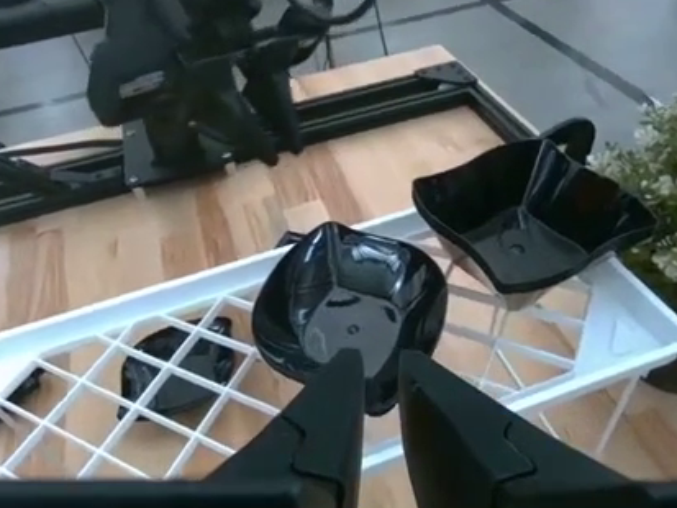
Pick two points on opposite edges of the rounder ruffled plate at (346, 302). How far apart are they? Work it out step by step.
Real size ~ 8.2 cm
Edges: (272, 275), (433, 350)
Size in pixels = sqrt((433 - 272)**2 + (350 - 275)**2) = 178 px
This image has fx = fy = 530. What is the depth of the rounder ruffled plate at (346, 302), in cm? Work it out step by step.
Distance from the camera = focal length * real size / size in pixels = 530 * 8.2 / 178 = 24.4 cm
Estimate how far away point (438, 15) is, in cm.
285.7
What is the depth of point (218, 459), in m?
0.378
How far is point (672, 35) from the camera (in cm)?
247.1
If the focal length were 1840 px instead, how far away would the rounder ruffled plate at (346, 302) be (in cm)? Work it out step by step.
Distance from the camera = focal length * real size / size in pixels = 1840 * 8.2 / 178 = 84.8 cm
